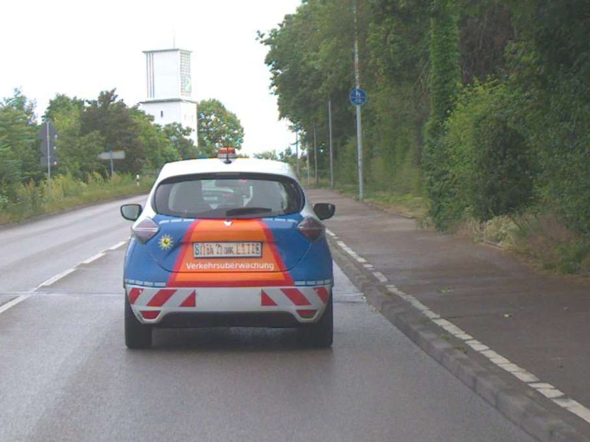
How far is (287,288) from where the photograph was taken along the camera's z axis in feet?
56.5

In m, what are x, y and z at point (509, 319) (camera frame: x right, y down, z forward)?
(1.85, 0.84, 19.55)

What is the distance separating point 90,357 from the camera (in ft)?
58.0

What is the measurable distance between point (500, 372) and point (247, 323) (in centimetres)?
272

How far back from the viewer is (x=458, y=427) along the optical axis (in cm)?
1307

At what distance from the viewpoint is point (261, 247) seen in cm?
1731

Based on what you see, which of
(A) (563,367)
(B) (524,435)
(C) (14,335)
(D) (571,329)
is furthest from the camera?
(C) (14,335)

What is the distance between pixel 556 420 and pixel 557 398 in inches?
43.6

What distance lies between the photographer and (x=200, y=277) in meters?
17.3

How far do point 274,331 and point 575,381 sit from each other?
3493 millimetres

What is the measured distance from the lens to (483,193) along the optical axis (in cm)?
3923

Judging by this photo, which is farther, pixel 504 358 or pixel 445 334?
pixel 445 334

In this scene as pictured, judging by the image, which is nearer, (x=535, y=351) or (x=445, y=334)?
(x=535, y=351)

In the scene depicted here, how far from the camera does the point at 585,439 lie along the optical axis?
11575 mm

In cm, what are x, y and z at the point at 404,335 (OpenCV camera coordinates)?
(96, 100, 1980)

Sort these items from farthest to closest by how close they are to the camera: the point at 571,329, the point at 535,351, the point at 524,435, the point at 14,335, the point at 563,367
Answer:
the point at 14,335, the point at 571,329, the point at 535,351, the point at 563,367, the point at 524,435

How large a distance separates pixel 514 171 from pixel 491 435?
82.1 ft

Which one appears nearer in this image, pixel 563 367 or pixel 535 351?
pixel 563 367

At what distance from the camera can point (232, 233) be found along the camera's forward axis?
1724cm

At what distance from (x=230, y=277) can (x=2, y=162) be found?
42841 millimetres

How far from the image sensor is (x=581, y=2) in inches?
983

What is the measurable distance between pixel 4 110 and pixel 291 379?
49787mm

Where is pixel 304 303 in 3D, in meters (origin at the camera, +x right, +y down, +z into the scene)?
(0.07, 0.63, 17.22)
